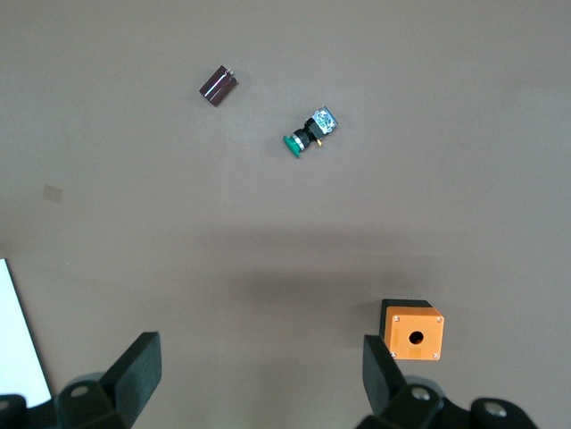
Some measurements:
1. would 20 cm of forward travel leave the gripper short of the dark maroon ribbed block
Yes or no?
Yes
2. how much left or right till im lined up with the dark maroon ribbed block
8.3 cm to the left
